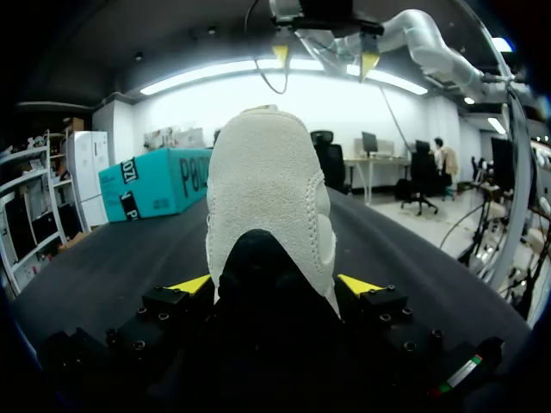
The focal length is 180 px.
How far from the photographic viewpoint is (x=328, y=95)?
2.798 m

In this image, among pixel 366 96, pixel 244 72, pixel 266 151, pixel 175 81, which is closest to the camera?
pixel 266 151

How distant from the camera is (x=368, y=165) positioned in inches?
112.21

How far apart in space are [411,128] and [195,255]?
474.7cm

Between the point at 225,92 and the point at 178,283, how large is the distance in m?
3.422

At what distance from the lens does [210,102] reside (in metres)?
2.661

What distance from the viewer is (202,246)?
220mm

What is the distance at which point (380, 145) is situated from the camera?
10.183 ft

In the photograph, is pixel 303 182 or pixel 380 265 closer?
pixel 303 182

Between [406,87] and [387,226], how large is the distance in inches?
177.85

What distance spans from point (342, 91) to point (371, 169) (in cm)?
164.9

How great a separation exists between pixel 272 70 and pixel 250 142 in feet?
11.725

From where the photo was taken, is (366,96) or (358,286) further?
(366,96)

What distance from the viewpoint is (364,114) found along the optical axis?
2939mm

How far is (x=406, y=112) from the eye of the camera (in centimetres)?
293.9

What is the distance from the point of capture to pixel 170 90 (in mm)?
2487

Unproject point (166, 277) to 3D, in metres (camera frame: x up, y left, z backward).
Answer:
(-0.068, 0.114, -0.154)

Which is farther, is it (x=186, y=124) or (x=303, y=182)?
(x=186, y=124)

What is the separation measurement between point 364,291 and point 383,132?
407.4 cm

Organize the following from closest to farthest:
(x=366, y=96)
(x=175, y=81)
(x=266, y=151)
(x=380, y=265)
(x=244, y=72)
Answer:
(x=266, y=151)
(x=380, y=265)
(x=175, y=81)
(x=244, y=72)
(x=366, y=96)

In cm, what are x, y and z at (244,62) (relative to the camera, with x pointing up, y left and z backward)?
(232.7, 50.1, -208.6)

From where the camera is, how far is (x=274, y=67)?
2390mm

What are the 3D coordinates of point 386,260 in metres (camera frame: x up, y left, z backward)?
(-0.048, -0.109, -0.154)
